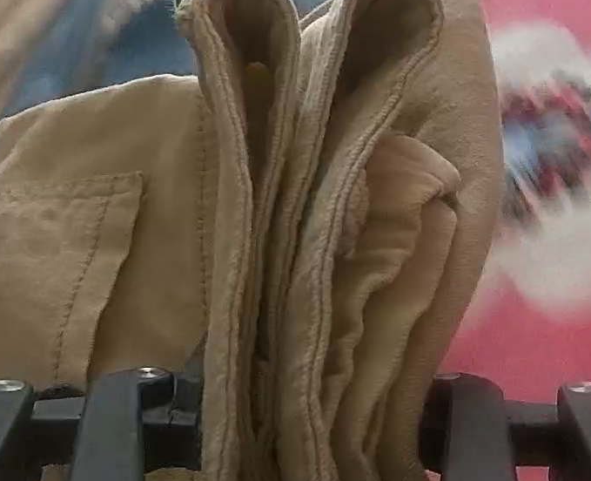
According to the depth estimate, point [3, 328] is 5.7 inches from the camera.
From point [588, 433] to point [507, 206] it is 10.8 inches.
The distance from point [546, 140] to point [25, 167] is 11.3 inches.
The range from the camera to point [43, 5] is 19.5 inches.
